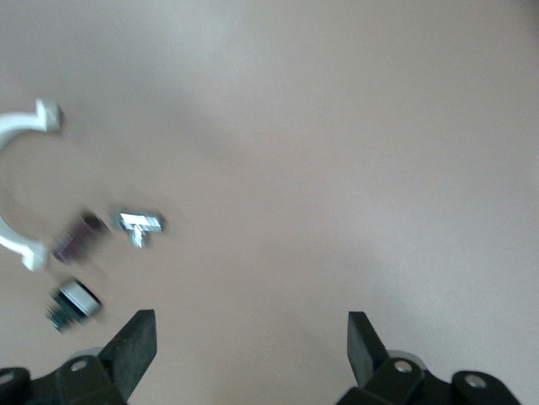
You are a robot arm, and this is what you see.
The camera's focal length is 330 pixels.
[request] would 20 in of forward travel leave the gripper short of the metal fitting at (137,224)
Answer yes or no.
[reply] no
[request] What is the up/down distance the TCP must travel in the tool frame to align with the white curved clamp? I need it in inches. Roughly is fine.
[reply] up 6 in
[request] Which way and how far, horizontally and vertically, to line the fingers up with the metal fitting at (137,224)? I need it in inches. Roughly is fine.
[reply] left 6 in, then up 1 in
